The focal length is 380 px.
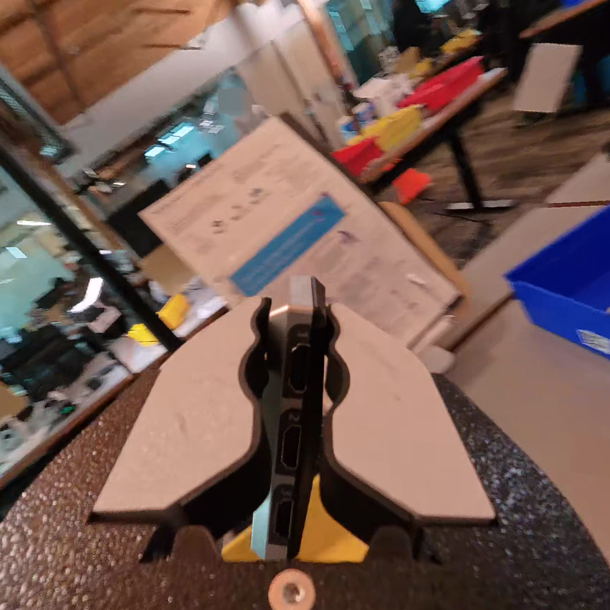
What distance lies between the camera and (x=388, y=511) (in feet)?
0.202

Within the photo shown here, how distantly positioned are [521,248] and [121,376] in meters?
1.601

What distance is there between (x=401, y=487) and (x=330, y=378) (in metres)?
0.040

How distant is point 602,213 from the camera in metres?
0.610

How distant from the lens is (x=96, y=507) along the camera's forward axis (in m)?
0.059

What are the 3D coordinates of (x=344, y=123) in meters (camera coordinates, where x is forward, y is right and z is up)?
(2.481, 0.248, 1.120)

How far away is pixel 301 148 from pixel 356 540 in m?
0.606

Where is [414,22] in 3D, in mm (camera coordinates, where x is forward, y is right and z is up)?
(4922, 1318, 3382)

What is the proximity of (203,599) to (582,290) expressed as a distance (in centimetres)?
75.7

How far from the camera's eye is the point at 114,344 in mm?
2294

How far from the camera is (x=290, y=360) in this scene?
0.112m

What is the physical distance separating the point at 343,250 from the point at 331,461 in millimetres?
553

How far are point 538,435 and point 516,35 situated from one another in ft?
12.916

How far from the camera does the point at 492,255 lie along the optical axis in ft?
2.836

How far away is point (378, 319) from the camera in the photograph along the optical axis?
58.9cm

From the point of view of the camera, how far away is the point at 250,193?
0.622m

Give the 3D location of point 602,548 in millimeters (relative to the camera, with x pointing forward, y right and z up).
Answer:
(352, 289, -238)

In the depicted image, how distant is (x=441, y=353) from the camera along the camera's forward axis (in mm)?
687
